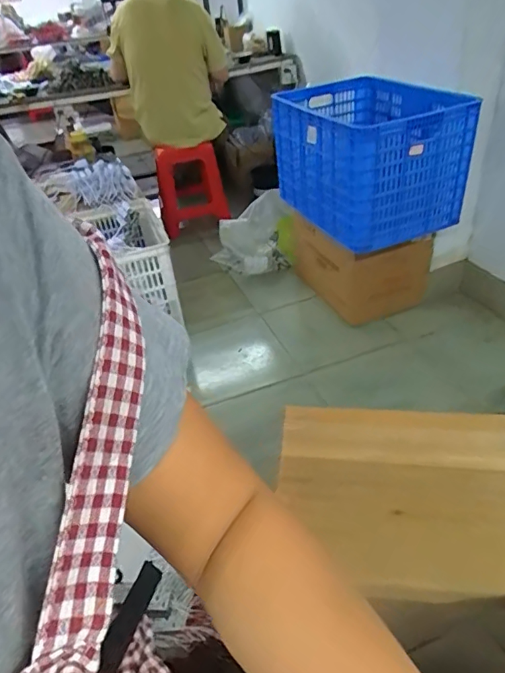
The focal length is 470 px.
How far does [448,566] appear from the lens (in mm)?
546

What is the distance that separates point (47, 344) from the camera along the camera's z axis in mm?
200

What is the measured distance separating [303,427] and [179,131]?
175.5cm

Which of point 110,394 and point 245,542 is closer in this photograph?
point 110,394

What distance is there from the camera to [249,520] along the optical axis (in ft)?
0.905

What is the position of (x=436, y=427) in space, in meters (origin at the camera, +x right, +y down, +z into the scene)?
(0.271, 0.134, 0.687)

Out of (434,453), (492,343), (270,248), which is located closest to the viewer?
(434,453)

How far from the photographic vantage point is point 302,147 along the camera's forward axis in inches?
58.49

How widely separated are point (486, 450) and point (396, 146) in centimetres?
88.3

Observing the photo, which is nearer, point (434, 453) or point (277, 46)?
point (434, 453)

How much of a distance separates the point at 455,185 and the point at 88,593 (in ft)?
4.900

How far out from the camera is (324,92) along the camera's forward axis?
1.654 metres

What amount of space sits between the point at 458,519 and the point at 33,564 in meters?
0.527

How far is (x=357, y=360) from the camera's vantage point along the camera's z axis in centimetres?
152.8

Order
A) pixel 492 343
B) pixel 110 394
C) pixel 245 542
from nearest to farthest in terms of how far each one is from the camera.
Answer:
pixel 110 394 → pixel 245 542 → pixel 492 343

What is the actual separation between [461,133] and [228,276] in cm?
109.6

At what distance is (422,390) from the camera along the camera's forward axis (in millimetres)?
1433

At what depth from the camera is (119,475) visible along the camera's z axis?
8.95 inches

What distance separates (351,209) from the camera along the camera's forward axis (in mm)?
1375

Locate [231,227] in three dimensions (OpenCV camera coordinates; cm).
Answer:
(-9.2, -46.7, 199.5)

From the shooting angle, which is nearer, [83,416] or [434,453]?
[83,416]

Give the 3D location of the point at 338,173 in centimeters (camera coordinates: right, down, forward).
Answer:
(25.0, -47.2, 135.3)

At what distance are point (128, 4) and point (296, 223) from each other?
1211 mm
